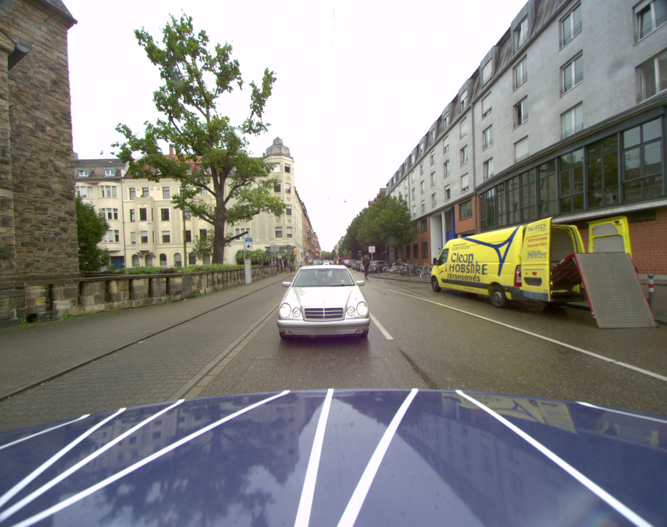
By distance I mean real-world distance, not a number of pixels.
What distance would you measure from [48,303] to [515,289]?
1248 cm

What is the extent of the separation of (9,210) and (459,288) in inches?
532

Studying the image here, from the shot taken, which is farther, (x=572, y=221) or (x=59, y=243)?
(x=572, y=221)

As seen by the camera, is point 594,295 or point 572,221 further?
point 572,221

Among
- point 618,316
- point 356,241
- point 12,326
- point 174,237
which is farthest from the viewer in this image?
point 356,241

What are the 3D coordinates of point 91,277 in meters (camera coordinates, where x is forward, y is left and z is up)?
(11.84, 11.59, -0.68)

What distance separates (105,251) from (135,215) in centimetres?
3227

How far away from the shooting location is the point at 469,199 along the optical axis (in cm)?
2463

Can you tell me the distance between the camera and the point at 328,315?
14.2 feet

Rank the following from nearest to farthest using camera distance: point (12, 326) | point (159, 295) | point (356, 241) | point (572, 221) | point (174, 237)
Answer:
point (12, 326), point (159, 295), point (572, 221), point (174, 237), point (356, 241)

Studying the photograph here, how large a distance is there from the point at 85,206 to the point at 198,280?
27.7 ft

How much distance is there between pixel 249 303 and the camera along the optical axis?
33.2 feet

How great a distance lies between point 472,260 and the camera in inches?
353

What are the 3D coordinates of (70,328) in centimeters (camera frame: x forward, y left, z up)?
(632, 673, -165)

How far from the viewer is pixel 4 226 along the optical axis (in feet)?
19.0

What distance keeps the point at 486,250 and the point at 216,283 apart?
40.1ft

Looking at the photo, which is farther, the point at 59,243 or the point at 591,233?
the point at 59,243

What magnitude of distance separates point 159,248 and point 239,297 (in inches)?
1475

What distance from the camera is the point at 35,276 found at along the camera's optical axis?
8.35 metres

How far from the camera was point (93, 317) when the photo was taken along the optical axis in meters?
7.19

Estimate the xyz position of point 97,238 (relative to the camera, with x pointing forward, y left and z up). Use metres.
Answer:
(13.10, 12.47, 1.34)

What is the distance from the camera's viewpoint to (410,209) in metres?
41.4

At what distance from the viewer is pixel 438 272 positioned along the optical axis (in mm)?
11601
